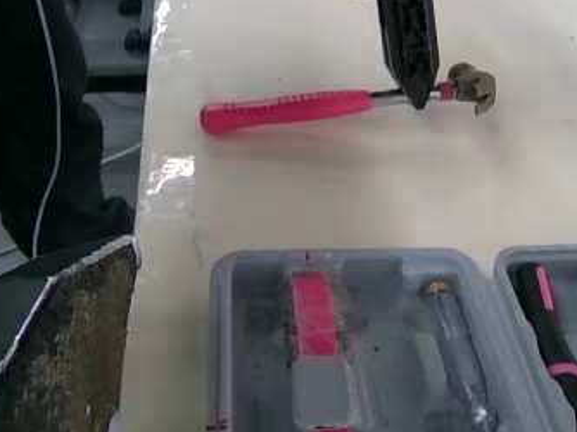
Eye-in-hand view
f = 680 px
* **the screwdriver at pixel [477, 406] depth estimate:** 25.5 centimeters
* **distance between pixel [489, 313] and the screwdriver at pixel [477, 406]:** 4.4 centimeters
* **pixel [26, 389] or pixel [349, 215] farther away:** pixel [349, 215]
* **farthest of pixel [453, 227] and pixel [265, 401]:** pixel [453, 227]
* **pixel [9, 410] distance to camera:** 6.2 centimeters
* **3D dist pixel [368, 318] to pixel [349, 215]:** 7.2 centimeters
